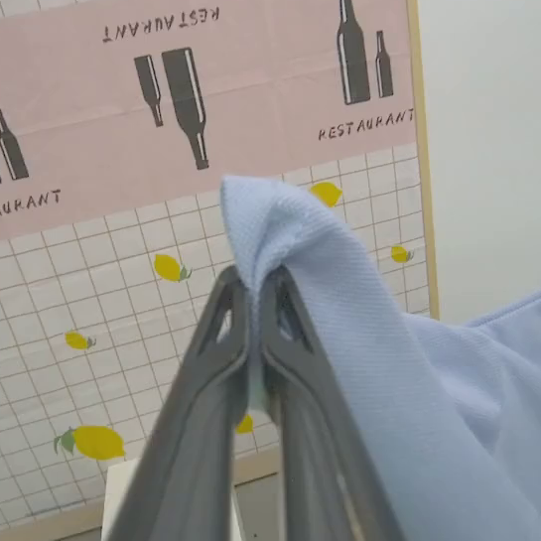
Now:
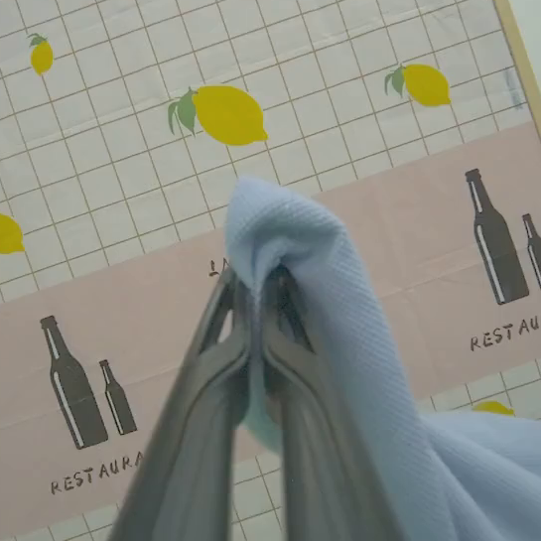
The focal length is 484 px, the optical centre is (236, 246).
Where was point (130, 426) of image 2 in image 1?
[22, 172]
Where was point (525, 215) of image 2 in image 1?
[379, 32]
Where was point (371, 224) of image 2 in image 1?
[253, 16]
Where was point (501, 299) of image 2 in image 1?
[348, 100]
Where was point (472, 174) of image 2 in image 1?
out of view
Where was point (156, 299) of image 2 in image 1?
[50, 56]
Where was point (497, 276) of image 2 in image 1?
[348, 80]
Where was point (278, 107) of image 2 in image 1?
out of view
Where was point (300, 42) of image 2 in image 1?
out of view
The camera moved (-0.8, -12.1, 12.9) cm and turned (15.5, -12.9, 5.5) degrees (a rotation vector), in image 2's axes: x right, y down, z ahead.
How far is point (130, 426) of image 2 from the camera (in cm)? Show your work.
In image 1: (22, 172)
Lens distortion: small
With the camera's turn undone = (22, 172) rotated by (-15.5, 12.9, -5.5) degrees = (143, 319)
Disparity in y = 319 − 426 = -107 px
Pixels from centre = 319 − 246 = 73 px
Depth = (focal length × move down − pixels from centre × move ahead) ÷ disparity = (484 × (-12.1) − 73 × 12.9) ÷ (-107) = (-5856.4 − 941.7) ÷ (-107) = -6798.1 ÷ (-107) = 63.5 cm
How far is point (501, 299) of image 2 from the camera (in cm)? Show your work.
In image 1: (348, 100)
Lens distortion: small
With the camera's turn undone = (348, 100) rotated by (-15.5, 12.9, -5.5) degrees = (454, 214)
Disparity in y = 214 − 299 = -85 px
Pixels from centre = 214 − 246 = -32 px
Depth = (focal length × move down − pixels from centre × move ahead) ÷ disparity = (484 × (-12.1) − (-32) × 12.9) ÷ (-85) = (-5856.4 − (-412.8)) ÷ (-85) = -5443.6 ÷ (-85) = 64.0 cm
